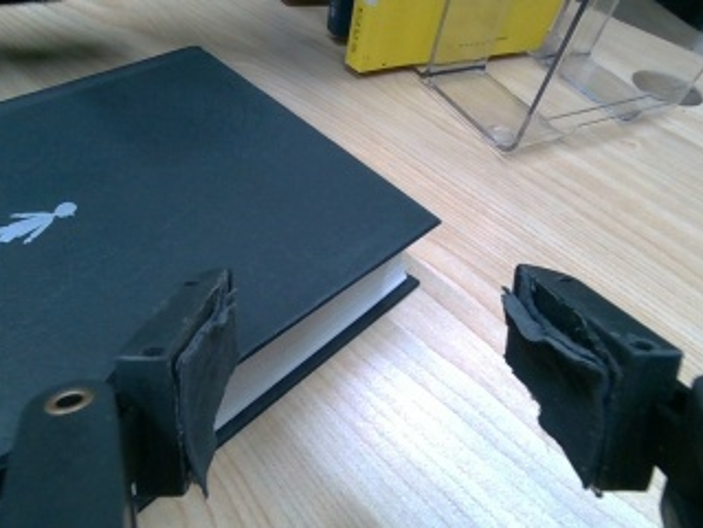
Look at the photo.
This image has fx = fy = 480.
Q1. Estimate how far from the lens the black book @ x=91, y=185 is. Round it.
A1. approx. 15cm

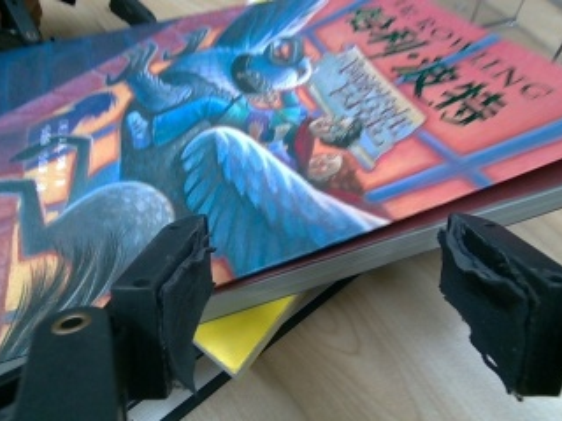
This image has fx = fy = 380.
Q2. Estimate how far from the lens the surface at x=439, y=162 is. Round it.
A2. approx. 12cm

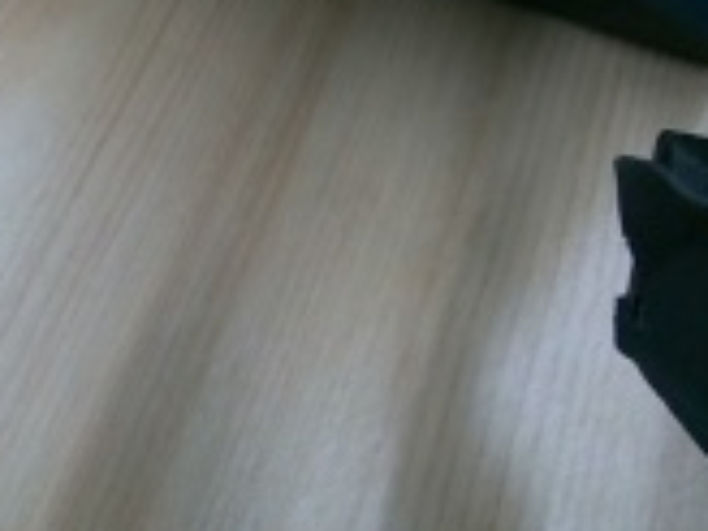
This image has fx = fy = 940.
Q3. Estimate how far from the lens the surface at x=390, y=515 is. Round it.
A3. approx. 13cm

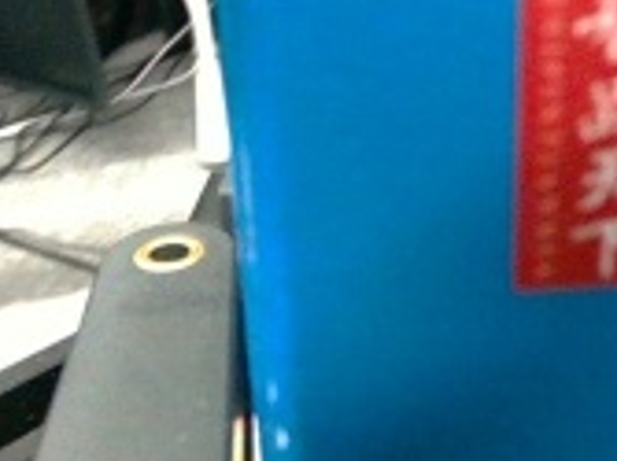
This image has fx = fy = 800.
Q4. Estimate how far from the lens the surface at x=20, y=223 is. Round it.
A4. approx. 153cm

